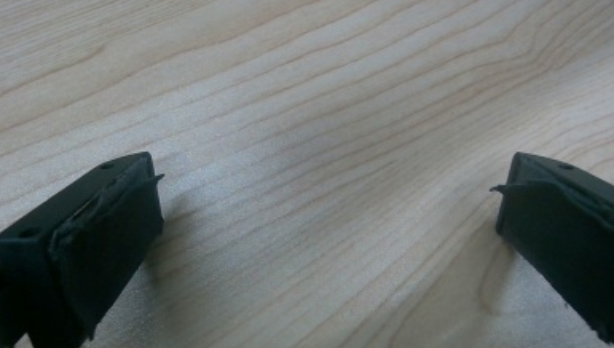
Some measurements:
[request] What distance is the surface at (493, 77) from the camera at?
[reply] Approximately 0.118 m.
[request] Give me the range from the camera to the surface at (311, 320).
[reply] Approximately 0.090 m.
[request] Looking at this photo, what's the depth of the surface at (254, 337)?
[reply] Approximately 0.088 m.
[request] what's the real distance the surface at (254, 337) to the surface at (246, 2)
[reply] Approximately 0.112 m.
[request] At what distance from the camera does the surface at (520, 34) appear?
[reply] Approximately 0.124 m.
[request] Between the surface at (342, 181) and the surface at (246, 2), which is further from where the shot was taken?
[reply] The surface at (246, 2).
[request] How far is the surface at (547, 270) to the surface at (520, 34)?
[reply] Approximately 0.091 m.
